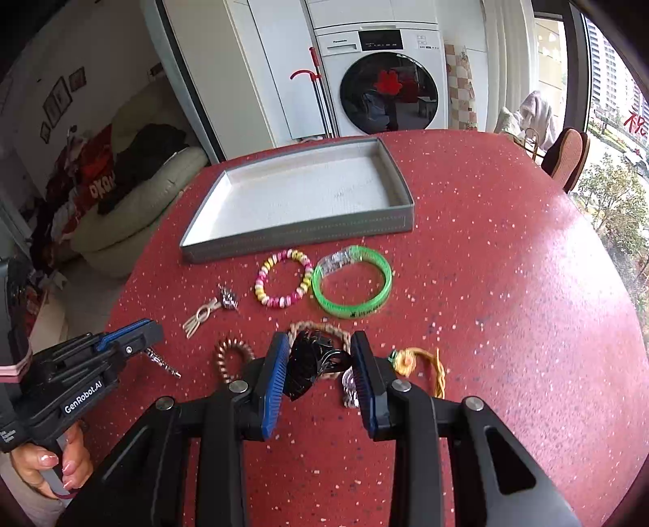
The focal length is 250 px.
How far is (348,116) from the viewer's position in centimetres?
108.4

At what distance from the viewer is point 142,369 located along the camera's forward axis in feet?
0.75

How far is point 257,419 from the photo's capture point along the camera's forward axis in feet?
0.21

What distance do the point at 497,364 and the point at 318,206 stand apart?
0.28 metres

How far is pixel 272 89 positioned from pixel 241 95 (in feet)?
1.03

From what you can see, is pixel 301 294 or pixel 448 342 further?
pixel 301 294

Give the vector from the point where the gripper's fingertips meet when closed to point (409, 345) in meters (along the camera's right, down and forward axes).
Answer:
(0.074, 0.020, 0.061)

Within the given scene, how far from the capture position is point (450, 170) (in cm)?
33.2

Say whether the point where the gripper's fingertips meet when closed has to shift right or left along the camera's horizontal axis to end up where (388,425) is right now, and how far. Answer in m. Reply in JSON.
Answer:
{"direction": "right", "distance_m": 0.020}

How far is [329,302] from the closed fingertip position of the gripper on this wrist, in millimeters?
93

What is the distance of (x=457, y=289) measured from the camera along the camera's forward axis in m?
0.21

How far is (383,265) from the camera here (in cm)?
23.4

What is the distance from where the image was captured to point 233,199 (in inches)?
15.88

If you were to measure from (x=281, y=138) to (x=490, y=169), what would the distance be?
42.06 inches

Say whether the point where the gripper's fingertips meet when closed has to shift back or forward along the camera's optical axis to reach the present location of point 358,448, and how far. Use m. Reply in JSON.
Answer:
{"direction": "forward", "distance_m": 0.019}

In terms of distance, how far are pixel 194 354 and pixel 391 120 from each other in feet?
4.32

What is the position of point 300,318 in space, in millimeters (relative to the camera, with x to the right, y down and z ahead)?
(-16, 38, 230)

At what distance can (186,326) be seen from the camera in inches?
9.89

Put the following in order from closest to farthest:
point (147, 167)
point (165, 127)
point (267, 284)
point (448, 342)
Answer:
1. point (448, 342)
2. point (267, 284)
3. point (147, 167)
4. point (165, 127)

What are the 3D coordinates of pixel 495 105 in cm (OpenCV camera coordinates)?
(84.3, -81.6, 74.0)

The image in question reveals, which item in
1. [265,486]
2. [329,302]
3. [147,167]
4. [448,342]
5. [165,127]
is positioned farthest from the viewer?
[165,127]

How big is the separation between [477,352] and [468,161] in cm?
34.2

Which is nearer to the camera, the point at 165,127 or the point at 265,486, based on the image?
the point at 265,486

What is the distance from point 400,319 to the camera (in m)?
0.21

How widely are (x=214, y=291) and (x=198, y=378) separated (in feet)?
0.35

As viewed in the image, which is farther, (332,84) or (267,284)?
(332,84)

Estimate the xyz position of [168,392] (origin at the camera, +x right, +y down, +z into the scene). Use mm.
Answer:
(-154, 120, 205)
